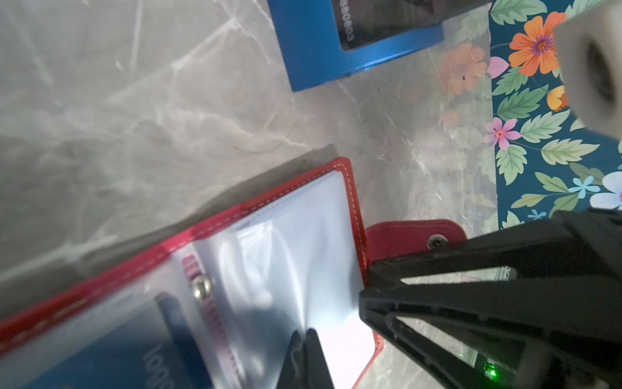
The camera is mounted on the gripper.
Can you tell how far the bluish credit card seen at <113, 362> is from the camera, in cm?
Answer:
6.3 centimetres.
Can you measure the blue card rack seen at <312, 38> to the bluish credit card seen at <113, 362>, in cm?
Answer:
Roughly 10.8 centimetres in a straight line.
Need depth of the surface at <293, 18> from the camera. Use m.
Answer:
Looks like 0.091 metres.
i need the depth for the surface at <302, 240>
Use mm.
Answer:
That's 109 millimetres.
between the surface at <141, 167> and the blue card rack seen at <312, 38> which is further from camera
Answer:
Looks like the blue card rack seen at <312, 38>.
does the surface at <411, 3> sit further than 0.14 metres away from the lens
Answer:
No
